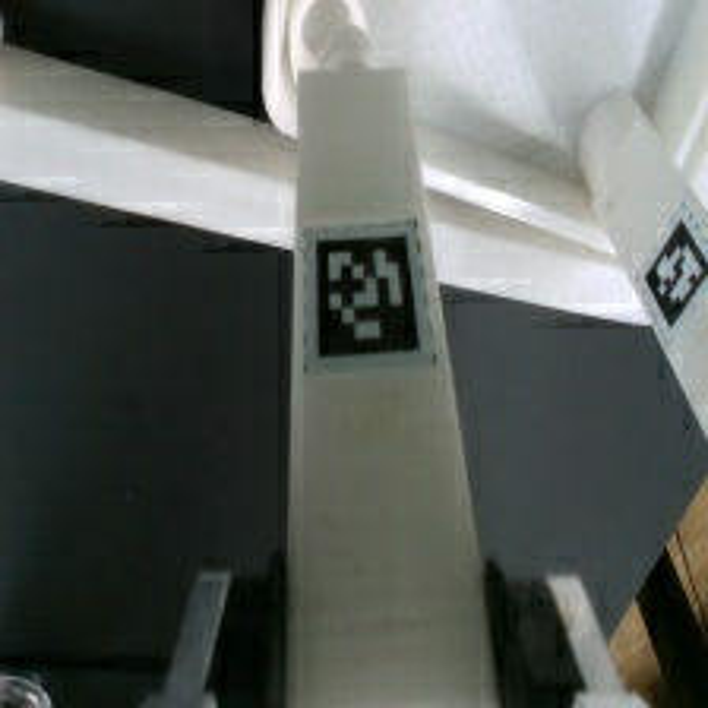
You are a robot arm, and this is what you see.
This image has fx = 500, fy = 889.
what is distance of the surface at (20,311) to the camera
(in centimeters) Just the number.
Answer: 26.9
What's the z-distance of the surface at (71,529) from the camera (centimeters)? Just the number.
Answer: 33.4
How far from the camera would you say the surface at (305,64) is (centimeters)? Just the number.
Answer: 20.9
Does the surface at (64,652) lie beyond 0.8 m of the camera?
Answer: No.
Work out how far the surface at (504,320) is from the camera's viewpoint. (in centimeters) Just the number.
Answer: 32.0
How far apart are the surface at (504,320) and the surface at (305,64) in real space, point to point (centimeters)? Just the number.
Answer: 17.0
